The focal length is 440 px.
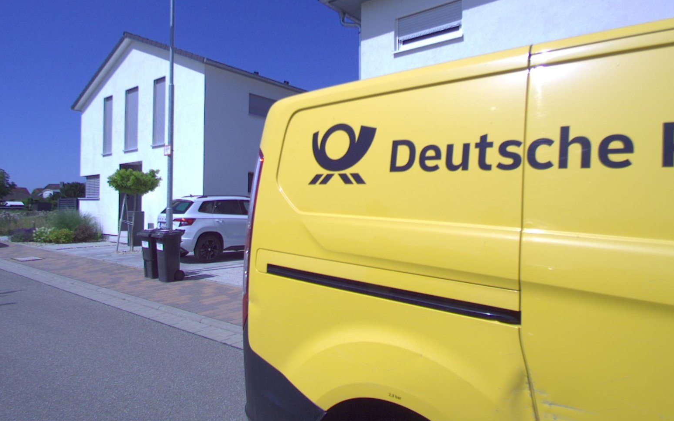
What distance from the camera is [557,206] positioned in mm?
1189

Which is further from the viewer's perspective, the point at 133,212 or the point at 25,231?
the point at 25,231

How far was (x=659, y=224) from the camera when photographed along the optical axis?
1.19m

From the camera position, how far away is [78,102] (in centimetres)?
1768

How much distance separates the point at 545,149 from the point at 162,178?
1435 cm

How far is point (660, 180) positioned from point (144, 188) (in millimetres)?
12548

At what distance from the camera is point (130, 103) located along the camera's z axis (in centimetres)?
1586

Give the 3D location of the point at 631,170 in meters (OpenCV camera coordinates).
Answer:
(0.74, -0.10, 1.17)

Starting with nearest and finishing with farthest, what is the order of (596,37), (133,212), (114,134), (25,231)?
(596,37), (133,212), (114,134), (25,231)

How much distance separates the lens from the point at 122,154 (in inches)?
625

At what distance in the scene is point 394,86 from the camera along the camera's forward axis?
6.49ft

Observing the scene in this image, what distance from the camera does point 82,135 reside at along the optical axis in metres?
18.1

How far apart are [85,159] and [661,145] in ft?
67.1

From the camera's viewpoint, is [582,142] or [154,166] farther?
[154,166]

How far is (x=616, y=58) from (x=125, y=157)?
1695 centimetres

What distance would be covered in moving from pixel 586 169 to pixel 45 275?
1011 centimetres

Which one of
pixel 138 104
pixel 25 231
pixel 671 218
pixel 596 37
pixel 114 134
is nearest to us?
pixel 671 218

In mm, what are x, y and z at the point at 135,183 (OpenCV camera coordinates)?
(-5699, -732, 11785)

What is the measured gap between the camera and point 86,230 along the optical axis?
15.7m

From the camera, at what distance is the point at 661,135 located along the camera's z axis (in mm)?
1240

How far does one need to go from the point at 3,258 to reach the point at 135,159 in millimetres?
5405

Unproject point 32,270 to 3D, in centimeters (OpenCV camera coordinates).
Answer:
(-670, 129, 908)

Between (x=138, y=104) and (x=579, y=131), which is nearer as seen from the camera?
(x=579, y=131)
